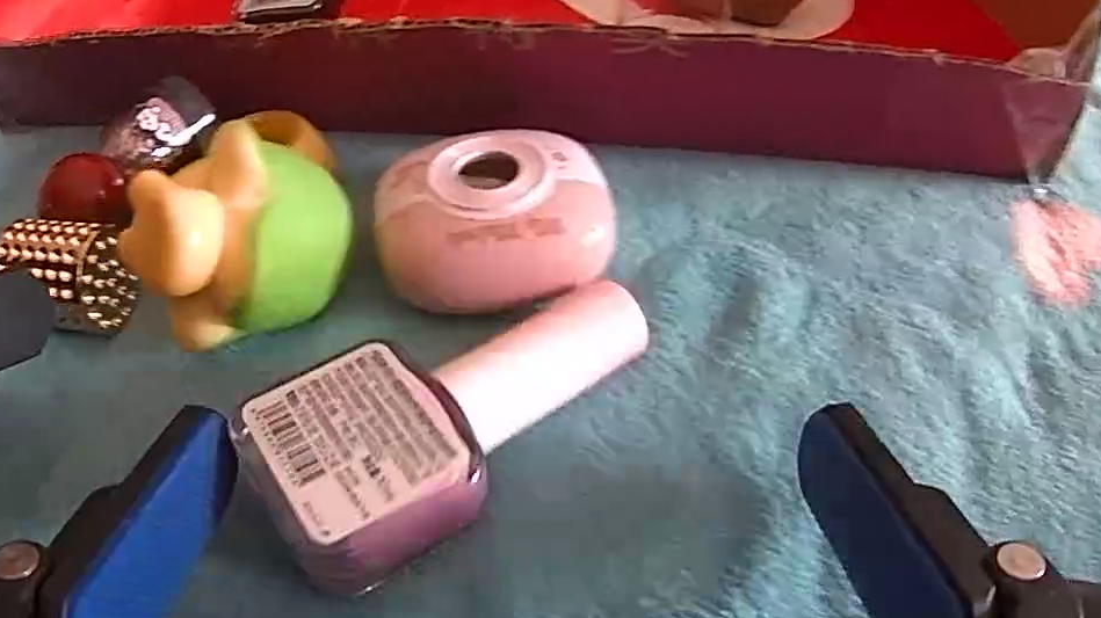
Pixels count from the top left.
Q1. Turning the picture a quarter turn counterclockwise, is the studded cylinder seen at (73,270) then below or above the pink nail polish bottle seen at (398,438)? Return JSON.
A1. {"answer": "below"}

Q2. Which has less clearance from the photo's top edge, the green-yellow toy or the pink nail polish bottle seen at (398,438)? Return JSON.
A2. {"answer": "the green-yellow toy"}

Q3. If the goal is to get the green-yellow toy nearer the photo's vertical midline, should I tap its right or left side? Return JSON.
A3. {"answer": "left"}

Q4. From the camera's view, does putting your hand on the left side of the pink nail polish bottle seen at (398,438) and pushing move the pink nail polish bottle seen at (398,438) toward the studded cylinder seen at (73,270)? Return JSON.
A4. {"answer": "no"}

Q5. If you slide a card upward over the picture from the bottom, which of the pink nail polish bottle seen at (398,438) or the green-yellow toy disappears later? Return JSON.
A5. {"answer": "the green-yellow toy"}

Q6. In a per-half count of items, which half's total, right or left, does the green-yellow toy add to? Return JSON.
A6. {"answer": "left"}

